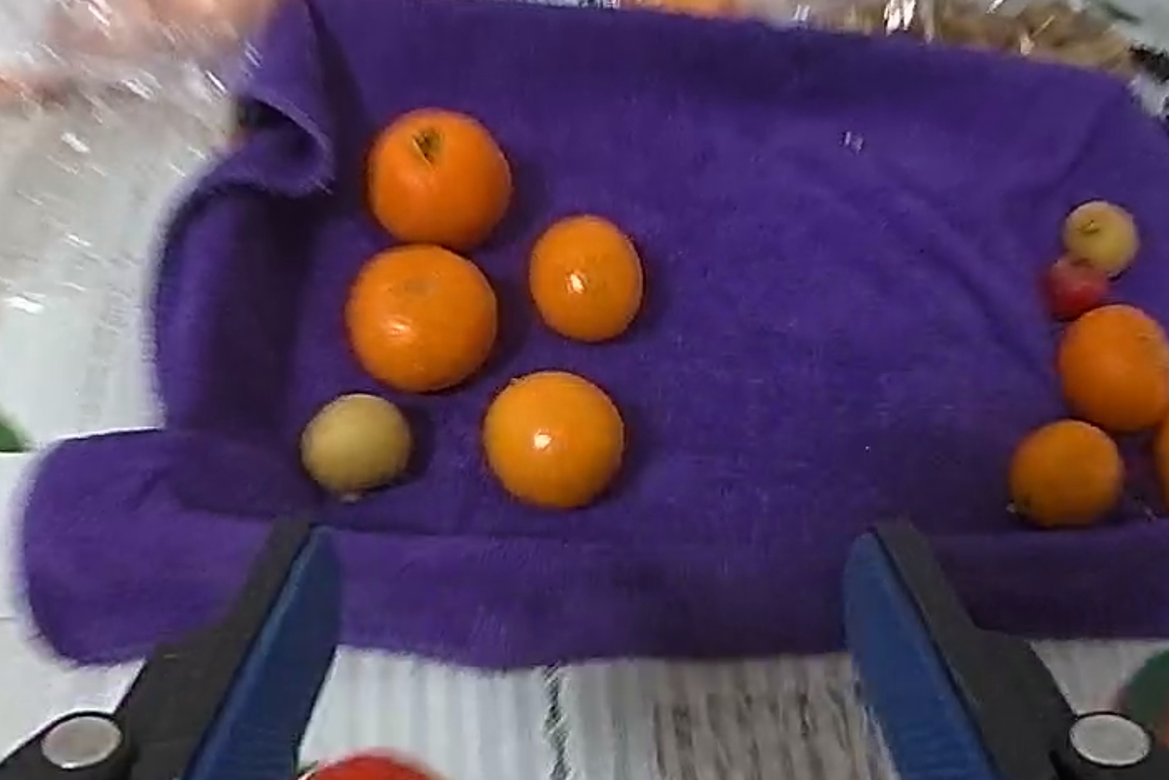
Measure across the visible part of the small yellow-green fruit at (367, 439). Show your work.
Physical span ~ 2.9 cm
Edges: (302, 462), (411, 424)
Apparent span = sqrt((411 - 302)**2 + (462 - 424)**2) = 115 px
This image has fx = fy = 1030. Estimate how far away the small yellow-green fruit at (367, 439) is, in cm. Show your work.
Distance = focal length * physical span / apparent span = 1030 * 2.9 / 115 = 26.0 cm
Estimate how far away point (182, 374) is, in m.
0.232
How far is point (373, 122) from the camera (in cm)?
33.9
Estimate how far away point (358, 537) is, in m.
0.211
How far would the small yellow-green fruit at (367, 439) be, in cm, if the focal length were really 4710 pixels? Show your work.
Distance = focal length * physical span / apparent span = 4710 * 2.9 / 115 = 118.8 cm
